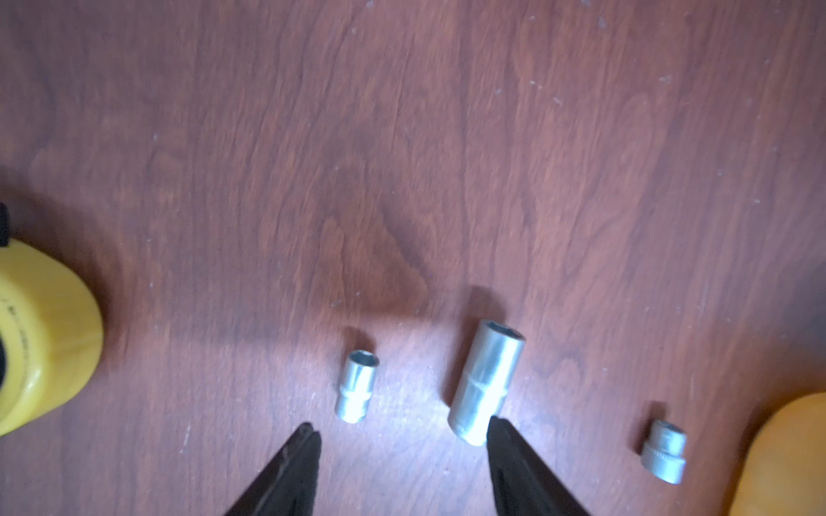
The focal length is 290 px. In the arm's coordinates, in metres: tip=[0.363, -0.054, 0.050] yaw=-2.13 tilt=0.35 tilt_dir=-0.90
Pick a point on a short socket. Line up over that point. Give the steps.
Short socket: pixel (357, 380)
Going straight down, the gripper lands at: (398, 372)
Error right in the picture ≈ -0.018 m
Error up in the picture ≈ 0.004 m
Picture right, in the arm's axes = (cos(yaw), sin(yaw)) = (cos(-2.13), sin(-2.13)) = (-0.531, -0.848)
Picture up, in the arm's axes = (-sin(yaw), cos(yaw)) = (0.848, -0.531)
Move = error right × picture right + error up × picture up = -0.018 × (-0.531, -0.848) + 0.004 × (0.848, -0.531) = (0.013, 0.013) m
New position = tip + move = (0.363, -0.054) + (0.013, 0.013) = (0.376, -0.041) m
Distance to move = √(0.013² + 0.013²) = 0.018 m
Lined up before moving (within 0.02 m)? 0.018 < 0.02, so yes
